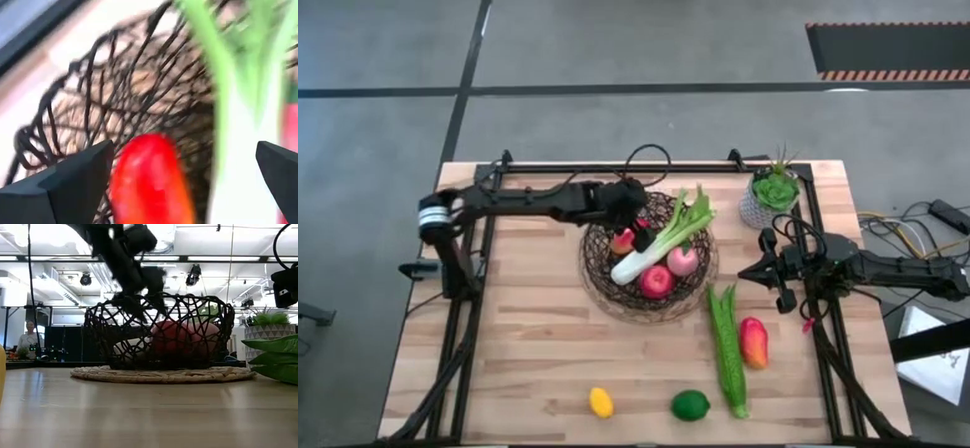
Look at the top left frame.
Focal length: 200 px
**Which sits closer to the camera, point x=155, y=173 or point x=239, y=12, in this frame? Answer in JSON.**
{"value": "point x=155, y=173"}

**Need to know the nearer one: point x=36, y=32 or the small red-orange fruit at x=151, y=180. Answer in JSON.**
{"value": "small red-orange fruit at x=151, y=180"}

**What's the camera depth reading for point x=22, y=135? Measure in centimeters. Roughly is fine. Answer in JSON.**
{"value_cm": 24}

**how far away is point x=108, y=79 from the camera in this shot
Measure in centimeters. Roughly is fine. Answer in JSON.**
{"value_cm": 25}

**Is the camera more than 10 cm away from point x=255, y=111? Answer in JSON.**
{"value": true}

